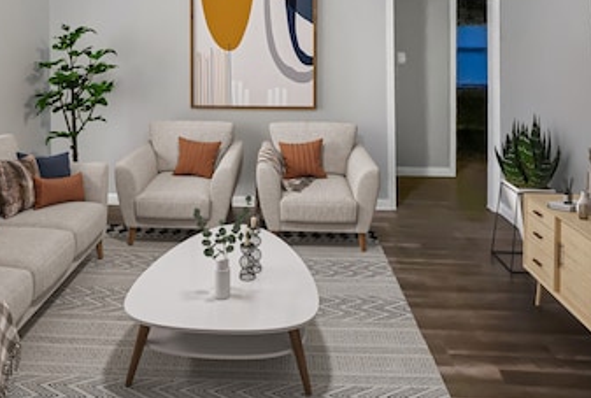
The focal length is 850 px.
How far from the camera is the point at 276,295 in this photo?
4007 mm

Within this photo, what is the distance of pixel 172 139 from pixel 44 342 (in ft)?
10.5

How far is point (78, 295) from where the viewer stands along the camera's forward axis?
5034 mm

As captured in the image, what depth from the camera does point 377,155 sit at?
25.4ft

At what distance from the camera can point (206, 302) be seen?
3.88 metres

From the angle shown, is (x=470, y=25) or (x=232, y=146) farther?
(x=470, y=25)

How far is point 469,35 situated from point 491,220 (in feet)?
10.5

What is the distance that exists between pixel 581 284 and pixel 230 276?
1.72 metres

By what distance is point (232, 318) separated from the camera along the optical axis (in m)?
3.68

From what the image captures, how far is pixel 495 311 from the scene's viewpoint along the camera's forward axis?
191 inches

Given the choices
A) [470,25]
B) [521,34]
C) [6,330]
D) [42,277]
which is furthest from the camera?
[470,25]

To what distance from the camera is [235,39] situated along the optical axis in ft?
24.9

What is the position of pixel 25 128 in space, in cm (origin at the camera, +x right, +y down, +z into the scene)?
(-232, -60, 718)

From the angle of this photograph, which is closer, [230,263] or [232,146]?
[230,263]

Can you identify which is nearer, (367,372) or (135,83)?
(367,372)

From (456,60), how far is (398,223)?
10.4 feet

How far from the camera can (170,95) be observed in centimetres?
770

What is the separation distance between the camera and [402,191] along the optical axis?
869 centimetres

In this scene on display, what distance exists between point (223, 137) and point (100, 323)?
2.94m

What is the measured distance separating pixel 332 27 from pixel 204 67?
1.21m

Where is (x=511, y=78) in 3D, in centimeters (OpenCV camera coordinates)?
(179, -101, 712)

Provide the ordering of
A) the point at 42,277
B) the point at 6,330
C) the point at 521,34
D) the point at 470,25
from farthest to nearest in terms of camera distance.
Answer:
the point at 470,25
the point at 521,34
the point at 42,277
the point at 6,330

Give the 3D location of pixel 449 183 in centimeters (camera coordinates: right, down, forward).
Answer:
(167, -17, 924)
